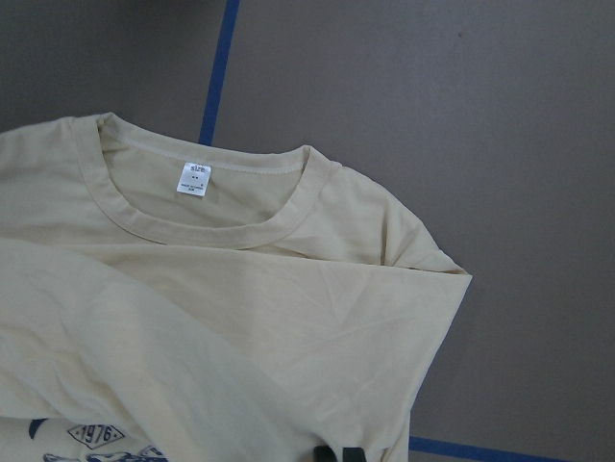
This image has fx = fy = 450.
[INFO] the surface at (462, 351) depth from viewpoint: 34 centimeters
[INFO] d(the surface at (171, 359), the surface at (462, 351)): 22 centimeters
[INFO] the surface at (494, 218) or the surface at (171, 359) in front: The surface at (171, 359)
